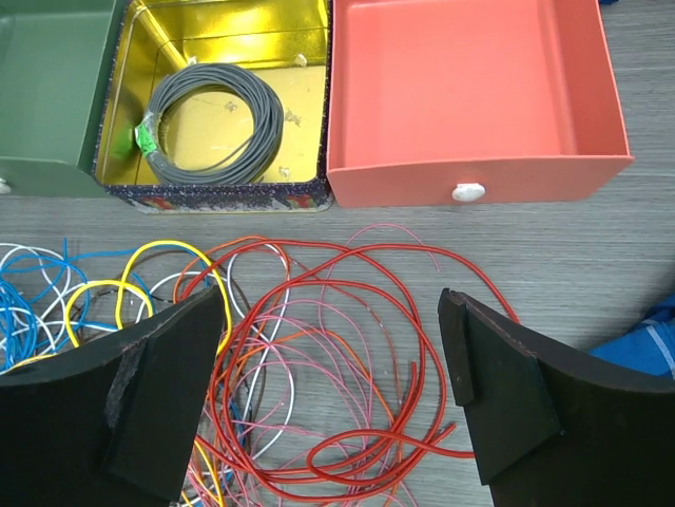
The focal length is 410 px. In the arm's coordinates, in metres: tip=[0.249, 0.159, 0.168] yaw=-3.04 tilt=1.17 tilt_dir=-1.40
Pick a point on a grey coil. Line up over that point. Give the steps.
Grey coil: pixel (258, 150)
Going straight down, the gripper lands at: (368, 339)
Gap right in the picture ≈ -0.083 m
Gap up in the picture ≈ 0.144 m
Picture right, in the arm's axes = (cos(yaw), sin(yaw)) = (cos(-3.04), sin(-3.04)) = (-0.995, -0.101)
Picture up, in the arm's axes = (-sin(yaw), cos(yaw)) = (0.101, -0.995)
Move = gap right · picture right + gap up · picture up = -0.083 · (-0.995, -0.101) + 0.144 · (0.101, -0.995) = (0.097, -0.135) m
New position = tip + move = (0.249, 0.159) + (0.097, -0.135) = (0.346, 0.024) m
Length of the move = √(0.097² + (-0.135)²) = 0.166 m
Lined up before the move (within 0.02 m)? 0.166 ≥ 0.02, so no
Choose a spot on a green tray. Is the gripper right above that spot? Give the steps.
Green tray: pixel (57, 44)
Going straight down, the gripper lands at: (368, 339)
Gap right in the picture ≈ -0.299 m
Gap up in the picture ≈ 0.280 m
Picture right, in the arm's axes = (cos(yaw), sin(yaw)) = (cos(-3.04), sin(-3.04)) = (-0.995, -0.101)
Picture up, in the arm's axes = (-sin(yaw), cos(yaw)) = (0.101, -0.995)
Move = gap right · picture right + gap up · picture up = -0.299 · (-0.995, -0.101) + 0.280 · (0.101, -0.995) = (0.326, -0.248) m
New position = tip + move = (0.249, 0.159) + (0.326, -0.248) = (0.575, -0.089) m
Length of the move = √(0.326² + (-0.248)²) = 0.410 m
Lined up (within 0.02 m)? 0.410 ≥ 0.02, so no
